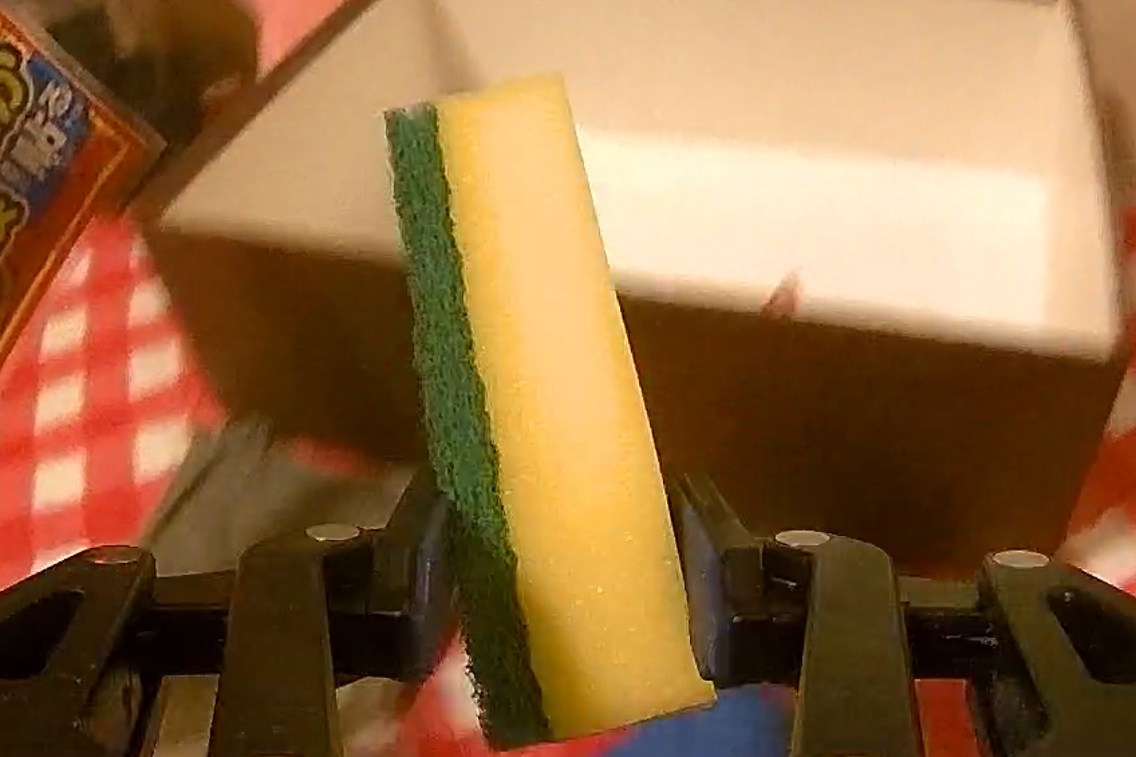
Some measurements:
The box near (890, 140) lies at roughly 492 millimetres from the camera.
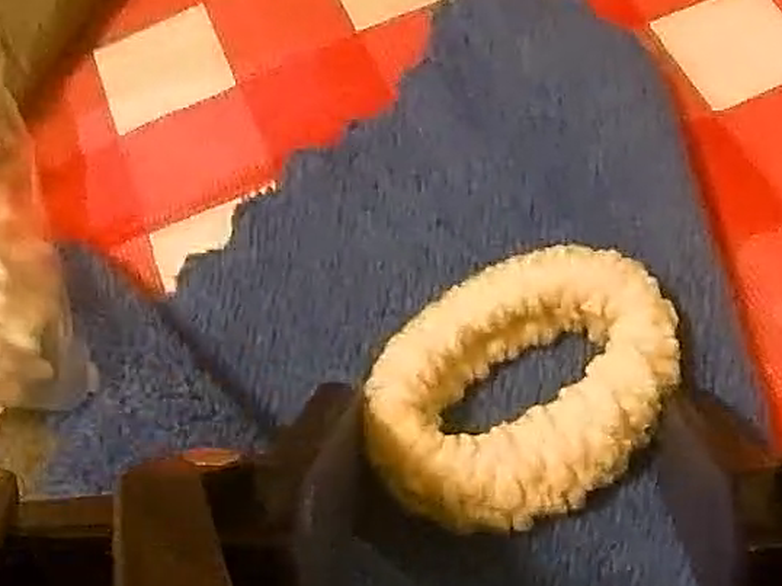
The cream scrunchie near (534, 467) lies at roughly 151 millimetres from the camera.
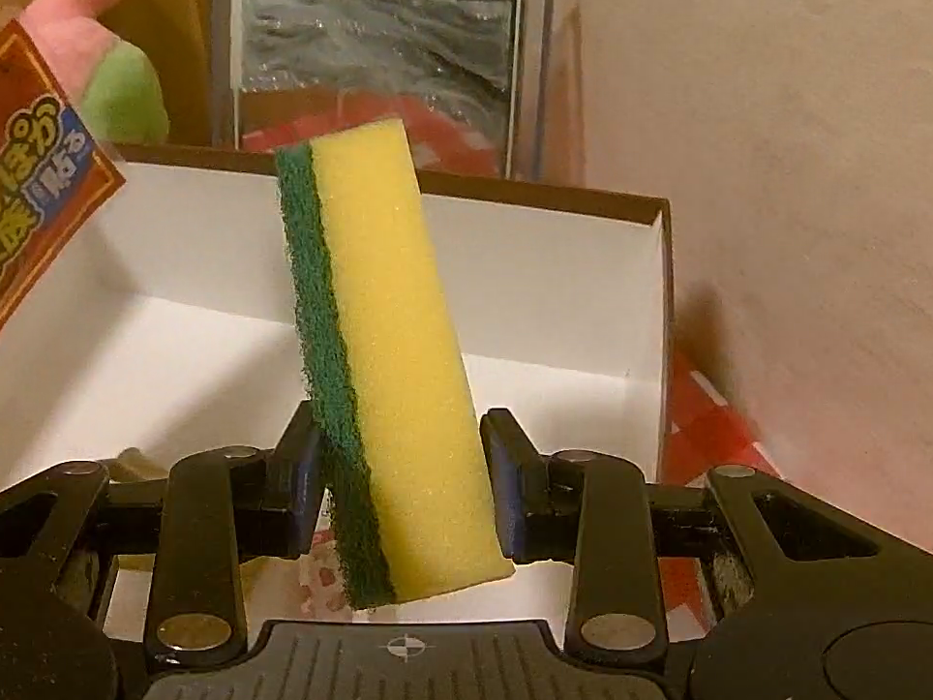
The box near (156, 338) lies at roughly 415 millimetres from the camera.
